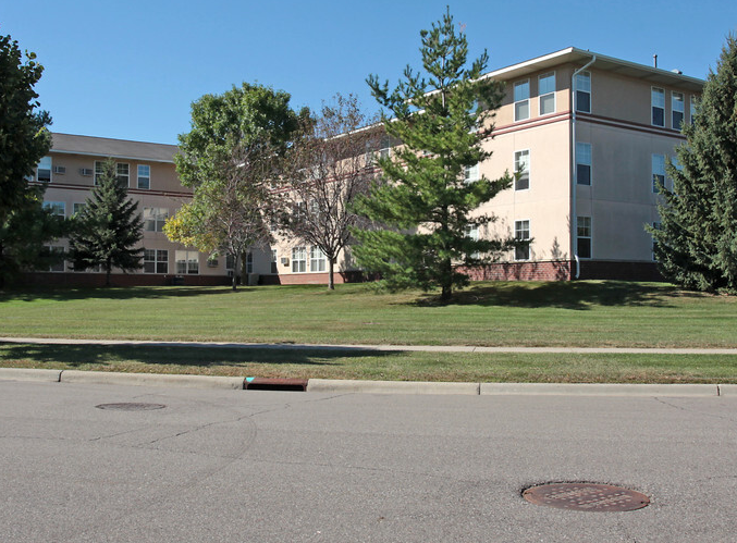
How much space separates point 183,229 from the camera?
2046 inches

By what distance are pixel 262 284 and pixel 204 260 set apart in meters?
5.92

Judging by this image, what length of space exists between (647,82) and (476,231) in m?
10.0

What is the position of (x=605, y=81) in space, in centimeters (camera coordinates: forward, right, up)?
(3753, 1014, 819)

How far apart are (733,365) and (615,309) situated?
1332 centimetres

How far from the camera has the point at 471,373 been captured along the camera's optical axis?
13.8m

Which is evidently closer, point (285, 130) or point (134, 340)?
point (134, 340)

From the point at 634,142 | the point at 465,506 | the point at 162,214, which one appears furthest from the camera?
the point at 162,214

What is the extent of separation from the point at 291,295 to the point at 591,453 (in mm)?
32589

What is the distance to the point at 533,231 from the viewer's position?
38249mm

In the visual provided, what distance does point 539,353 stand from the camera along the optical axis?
1684 cm

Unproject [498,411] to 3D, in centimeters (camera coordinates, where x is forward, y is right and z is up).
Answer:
(1083, 155, -169)

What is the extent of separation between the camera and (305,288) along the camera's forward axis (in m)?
46.3

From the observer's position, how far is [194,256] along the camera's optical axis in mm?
61244

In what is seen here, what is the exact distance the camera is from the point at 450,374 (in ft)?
44.8

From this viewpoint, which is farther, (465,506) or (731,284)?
(731,284)

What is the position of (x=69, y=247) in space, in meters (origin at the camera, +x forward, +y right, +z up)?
(53.85, -19.03, 1.49)

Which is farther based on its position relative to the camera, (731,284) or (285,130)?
(285,130)

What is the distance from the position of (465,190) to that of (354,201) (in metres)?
8.84

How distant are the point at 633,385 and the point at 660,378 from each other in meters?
0.78

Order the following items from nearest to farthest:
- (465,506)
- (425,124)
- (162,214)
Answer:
(465,506)
(425,124)
(162,214)

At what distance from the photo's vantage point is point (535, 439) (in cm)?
879

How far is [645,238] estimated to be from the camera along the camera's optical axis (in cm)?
3941
